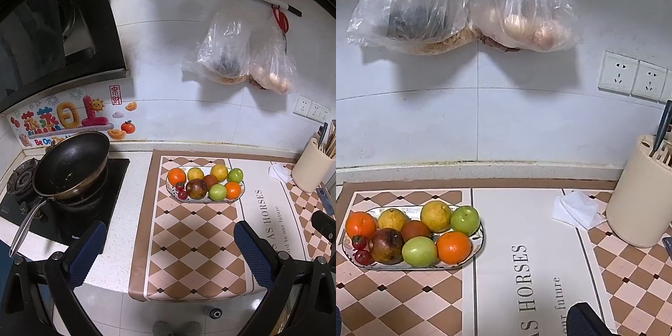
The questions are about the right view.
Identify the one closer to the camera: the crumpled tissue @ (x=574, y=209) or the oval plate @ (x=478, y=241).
The oval plate is the nearer one.

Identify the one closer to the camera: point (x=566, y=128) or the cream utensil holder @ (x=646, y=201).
The cream utensil holder @ (x=646, y=201) is the nearer one.

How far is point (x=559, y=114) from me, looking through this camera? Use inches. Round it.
Estimated at 25 in.

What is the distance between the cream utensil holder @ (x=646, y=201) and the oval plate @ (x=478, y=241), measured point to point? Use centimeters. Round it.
Straight line: 35 cm.

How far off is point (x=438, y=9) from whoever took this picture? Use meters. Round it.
It's roughly 0.38 m from the lens.

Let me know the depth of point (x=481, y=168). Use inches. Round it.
About 27 in.

